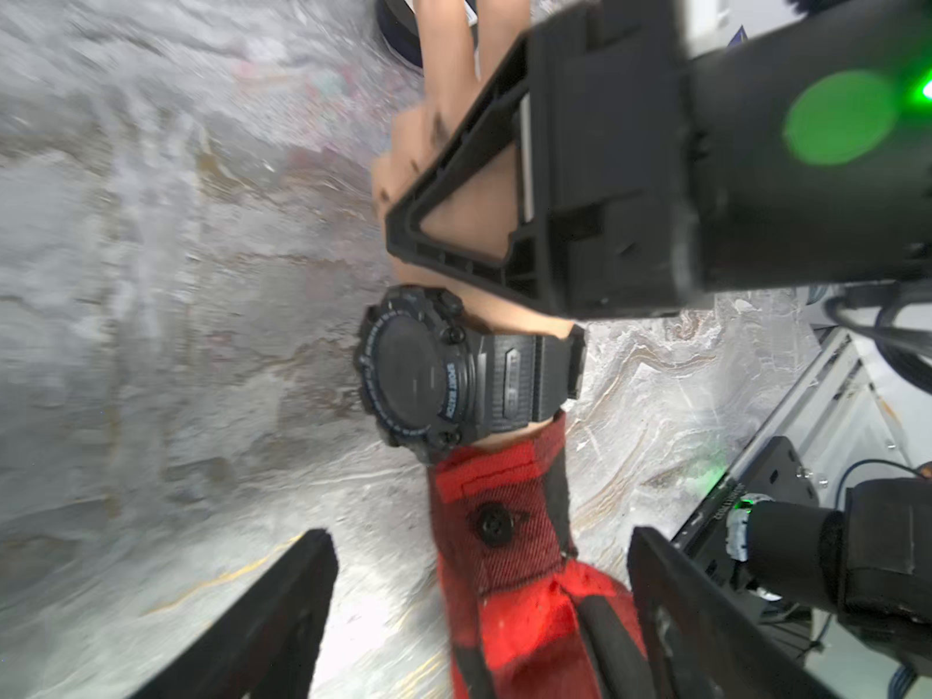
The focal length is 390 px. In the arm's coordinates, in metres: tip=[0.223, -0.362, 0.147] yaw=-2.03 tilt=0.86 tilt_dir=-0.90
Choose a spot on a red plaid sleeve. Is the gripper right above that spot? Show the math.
Red plaid sleeve: pixel (514, 604)
Spot straight below the gripper: (375, 499)
Error right in the picture: about 0.031 m
Error up in the picture: about -0.026 m
Picture right, in the arm's axes = (cos(yaw), sin(yaw)) = (cos(-2.03), sin(-2.03)) = (-0.443, -0.896)
Picture up, in the arm's axes = (-sin(yaw), cos(yaw)) = (0.896, -0.443)
Move = error right * picture right + error up * picture up = 0.031 * (-0.443, -0.896) + (-0.026) * (0.896, -0.443) = (-0.037, -0.016) m
Target = tip + move = (0.223, -0.362) + (-0.037, -0.016) = (0.186, -0.378) m
Distance to move = sqrt((-0.037)^2 + (-0.016)^2) = 0.040 m
Lined up (within 0.02 m)? 0.040 >= 0.02, so no
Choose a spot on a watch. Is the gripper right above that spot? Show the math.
Watch: pixel (417, 374)
Spot straight below the gripper: (375, 499)
Error right in the picture: about -0.006 m (measured in the arm's xy plane; from this camera angle, the point appears right of the landing spot)
Error up in the picture: about 0.047 m
Picture right, in the arm's axes = (cos(yaw), sin(yaw)) = (cos(-2.03), sin(-2.03)) = (-0.443, -0.896)
Picture up, in the arm's axes = (-sin(yaw), cos(yaw)) = (0.896, -0.443)
Move = error right * picture right + error up * picture up = -0.006 * (-0.443, -0.896) + 0.047 * (0.896, -0.443) = (0.045, -0.015) m
Target = tip + move = (0.223, -0.362) + (0.045, -0.015) = (0.268, -0.377) m
Distance to move = sqrt(0.045^2 + (-0.015)^2) = 0.047 m
Lined up (within 0.02 m)? 0.047 >= 0.02, so no
